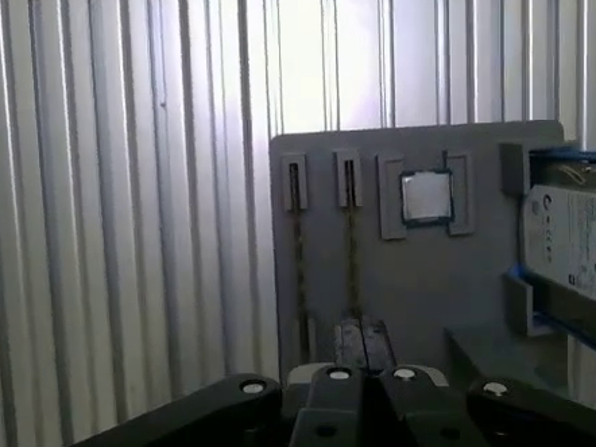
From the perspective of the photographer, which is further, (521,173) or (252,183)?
(252,183)

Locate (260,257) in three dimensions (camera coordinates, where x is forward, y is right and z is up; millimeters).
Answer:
(380, -26, -24)

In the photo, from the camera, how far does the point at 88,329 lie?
15.38 inches

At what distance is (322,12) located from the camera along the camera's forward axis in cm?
35.8

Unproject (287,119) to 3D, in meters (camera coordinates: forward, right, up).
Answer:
(0.366, -0.007, 0.072)

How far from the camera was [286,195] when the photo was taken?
0.345 m

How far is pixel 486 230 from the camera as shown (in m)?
0.370

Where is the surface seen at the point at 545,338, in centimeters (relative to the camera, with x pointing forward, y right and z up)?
(38.3, 18.0, -8.4)

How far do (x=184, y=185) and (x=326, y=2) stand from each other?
0.160 meters

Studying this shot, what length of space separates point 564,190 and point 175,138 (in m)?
0.251

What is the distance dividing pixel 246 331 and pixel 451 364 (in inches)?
5.85

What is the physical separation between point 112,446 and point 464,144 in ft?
1.050

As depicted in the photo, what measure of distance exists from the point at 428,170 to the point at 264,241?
0.123m

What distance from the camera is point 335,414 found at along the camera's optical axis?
0.096 metres

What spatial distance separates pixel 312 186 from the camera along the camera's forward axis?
36.3cm

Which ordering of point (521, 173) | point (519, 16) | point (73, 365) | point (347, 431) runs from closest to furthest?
point (347, 431) → point (521, 173) → point (519, 16) → point (73, 365)

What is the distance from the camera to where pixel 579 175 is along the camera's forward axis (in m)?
0.287

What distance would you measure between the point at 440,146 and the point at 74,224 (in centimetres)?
25.9

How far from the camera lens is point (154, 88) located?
366mm

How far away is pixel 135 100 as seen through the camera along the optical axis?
0.364 metres

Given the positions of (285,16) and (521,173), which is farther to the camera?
(285,16)

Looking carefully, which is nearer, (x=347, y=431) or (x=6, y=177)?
(x=347, y=431)

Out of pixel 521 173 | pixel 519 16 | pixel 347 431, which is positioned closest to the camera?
pixel 347 431
